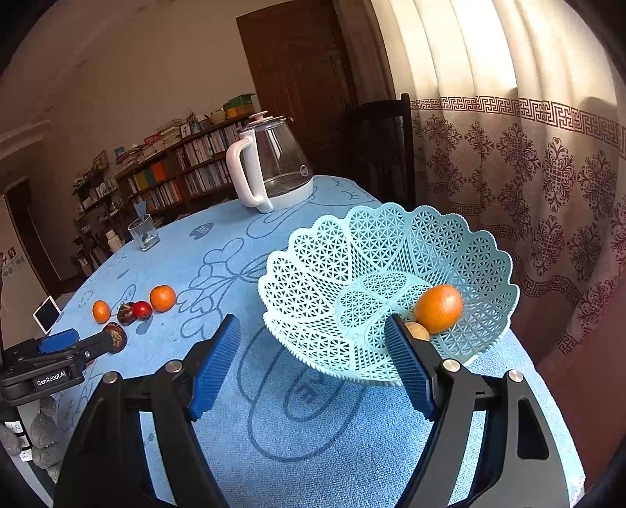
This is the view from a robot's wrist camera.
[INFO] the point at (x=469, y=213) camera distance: 74.1 centimeters.
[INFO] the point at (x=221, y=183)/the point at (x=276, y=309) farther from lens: The point at (x=221, y=183).
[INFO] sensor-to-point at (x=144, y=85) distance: 149.1 centimeters.
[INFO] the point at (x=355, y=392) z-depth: 14.9 centimeters.
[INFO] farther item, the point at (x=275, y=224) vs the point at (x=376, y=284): The point at (x=275, y=224).
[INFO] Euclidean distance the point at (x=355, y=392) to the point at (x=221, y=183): 210.2 centimeters.
